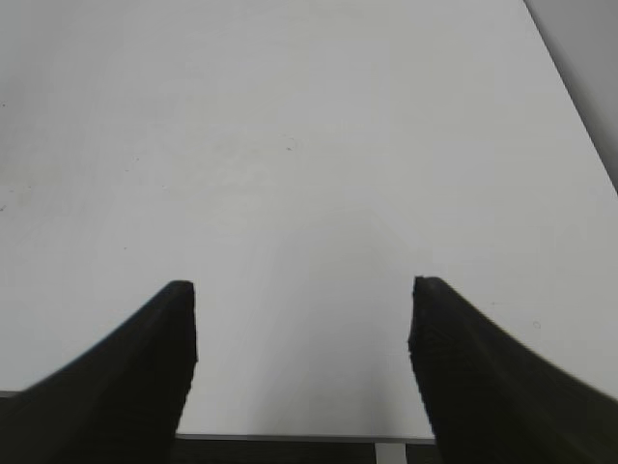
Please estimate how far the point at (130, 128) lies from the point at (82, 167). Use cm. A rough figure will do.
Best guess: 6 cm.

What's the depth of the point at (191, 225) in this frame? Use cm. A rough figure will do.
42 cm or so.

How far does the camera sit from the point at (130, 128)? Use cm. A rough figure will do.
49 cm, roughly.

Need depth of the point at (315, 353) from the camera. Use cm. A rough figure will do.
35 cm.

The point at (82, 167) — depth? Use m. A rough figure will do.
0.45 m.

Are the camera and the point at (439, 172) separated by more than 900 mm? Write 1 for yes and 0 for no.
0

